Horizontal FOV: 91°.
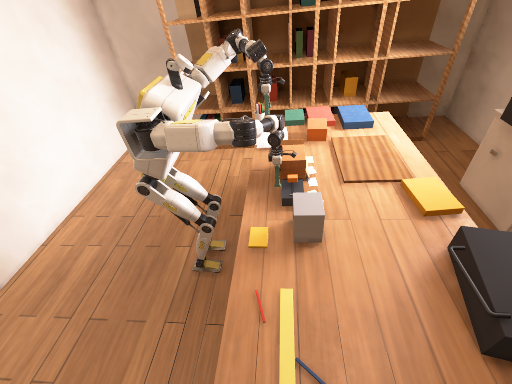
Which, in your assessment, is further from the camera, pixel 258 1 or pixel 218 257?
pixel 258 1

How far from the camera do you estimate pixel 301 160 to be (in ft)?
4.63

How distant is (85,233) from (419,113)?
14.309 feet

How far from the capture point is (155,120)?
1.00 meters

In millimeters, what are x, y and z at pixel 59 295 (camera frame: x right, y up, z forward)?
(-1502, -791, 1933)

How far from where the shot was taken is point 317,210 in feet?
3.54

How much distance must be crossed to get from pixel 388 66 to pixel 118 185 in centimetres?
359.1

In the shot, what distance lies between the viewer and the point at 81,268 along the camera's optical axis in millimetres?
2109

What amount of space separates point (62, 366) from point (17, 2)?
2.92 m

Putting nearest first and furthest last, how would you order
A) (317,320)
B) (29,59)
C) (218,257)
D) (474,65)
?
(317,320)
(218,257)
(29,59)
(474,65)

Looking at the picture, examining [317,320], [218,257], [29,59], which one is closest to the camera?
[317,320]

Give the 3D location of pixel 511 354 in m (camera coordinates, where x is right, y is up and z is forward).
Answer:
(0.749, -0.476, 0.741)

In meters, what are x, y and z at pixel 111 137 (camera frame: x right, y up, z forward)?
(-1.906, 0.719, 3.336)

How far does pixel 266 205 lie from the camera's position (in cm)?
139.4

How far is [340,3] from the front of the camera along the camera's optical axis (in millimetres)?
2322

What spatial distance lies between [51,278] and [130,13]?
304.8cm

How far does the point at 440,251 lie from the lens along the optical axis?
107.5cm

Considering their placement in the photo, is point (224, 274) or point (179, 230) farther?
point (179, 230)

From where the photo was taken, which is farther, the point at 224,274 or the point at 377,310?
the point at 224,274

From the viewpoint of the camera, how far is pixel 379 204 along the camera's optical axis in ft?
4.33

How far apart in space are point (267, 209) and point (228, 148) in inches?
85.92

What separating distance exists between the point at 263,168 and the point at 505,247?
119.1 cm

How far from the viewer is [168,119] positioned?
3.573 ft
